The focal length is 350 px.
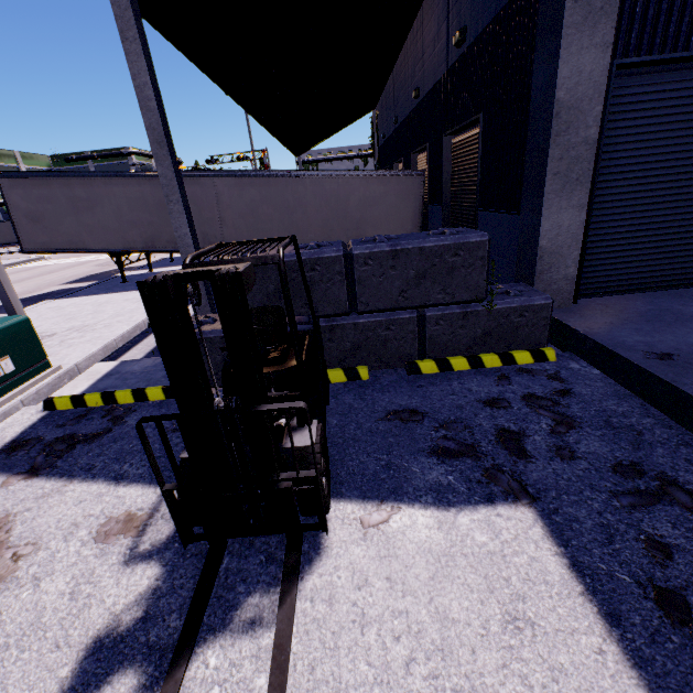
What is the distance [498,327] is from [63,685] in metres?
5.64

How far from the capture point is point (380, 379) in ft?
17.1

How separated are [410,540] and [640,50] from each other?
22.8ft

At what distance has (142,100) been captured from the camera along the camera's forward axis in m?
4.95

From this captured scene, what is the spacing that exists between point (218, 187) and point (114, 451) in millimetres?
11192

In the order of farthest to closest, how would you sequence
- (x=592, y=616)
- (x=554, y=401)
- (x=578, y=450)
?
(x=554, y=401), (x=578, y=450), (x=592, y=616)

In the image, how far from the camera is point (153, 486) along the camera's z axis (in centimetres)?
364

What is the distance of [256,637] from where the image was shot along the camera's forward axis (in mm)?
2287

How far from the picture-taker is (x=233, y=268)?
2.14m

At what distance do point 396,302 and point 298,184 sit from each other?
9601 mm

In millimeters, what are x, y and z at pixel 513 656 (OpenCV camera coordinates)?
(979, 1805, 2064)

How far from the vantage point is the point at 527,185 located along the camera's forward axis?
229 inches

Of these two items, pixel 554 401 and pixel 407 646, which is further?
pixel 554 401

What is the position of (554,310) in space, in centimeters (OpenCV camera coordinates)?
(358, -63, 604)

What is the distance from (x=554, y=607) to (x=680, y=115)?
707 cm

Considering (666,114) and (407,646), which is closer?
(407,646)

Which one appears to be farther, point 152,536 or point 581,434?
point 581,434

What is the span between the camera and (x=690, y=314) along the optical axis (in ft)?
17.4

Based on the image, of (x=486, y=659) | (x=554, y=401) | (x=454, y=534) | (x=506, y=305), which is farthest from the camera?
(x=506, y=305)

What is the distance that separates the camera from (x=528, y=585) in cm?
241

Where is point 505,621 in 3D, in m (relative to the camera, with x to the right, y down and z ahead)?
(1.00, 1.73, 2.23)

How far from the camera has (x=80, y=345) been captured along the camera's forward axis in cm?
756

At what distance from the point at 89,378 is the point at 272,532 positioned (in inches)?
220
